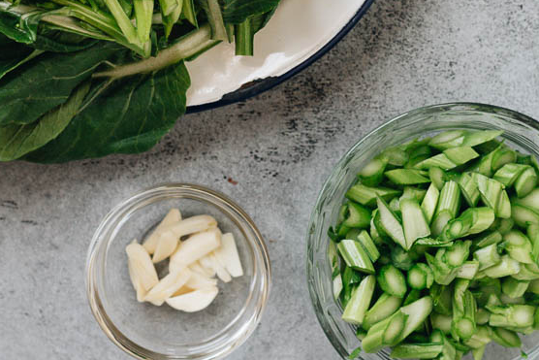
**Can you estimate how far the small glass bowl seen at column 165, row 321 is from the spot at column 312, row 155, in m? A rough figure will do.**
about 0.11 m

**Find the distance between the spot at column 437, row 29 and the camera. (Unit: m) A rough figure will do.**
about 0.65 m

**please estimate depth for the small glass bowl seen at column 165, row 321
(Unit: m) A rough figure will do.**
about 0.65 m

**Compute the depth of the spot at column 98, row 92 in camera coordinates. (Unit: m) A rough figure will do.**
about 0.60 m

